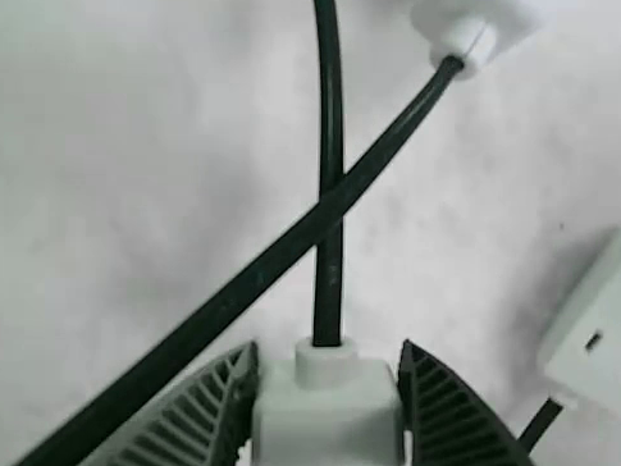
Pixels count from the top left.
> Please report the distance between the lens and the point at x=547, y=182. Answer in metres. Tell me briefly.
In camera coordinates, the point at x=547, y=182 has a depth of 0.161 metres.
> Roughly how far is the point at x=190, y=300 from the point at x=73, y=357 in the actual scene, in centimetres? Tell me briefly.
Between the point at x=190, y=300 and the point at x=73, y=357, the distance is 4.5 centimetres.
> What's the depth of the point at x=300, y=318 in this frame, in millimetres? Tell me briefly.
The z-distance from the camera to the point at x=300, y=318 is 179 millimetres.
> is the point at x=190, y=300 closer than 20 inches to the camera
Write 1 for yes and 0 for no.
1
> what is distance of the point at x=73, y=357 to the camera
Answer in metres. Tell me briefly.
The point at x=73, y=357 has a depth from the camera of 0.186 metres.
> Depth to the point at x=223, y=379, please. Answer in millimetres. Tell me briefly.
From the lens, the point at x=223, y=379 is about 121 millimetres away.
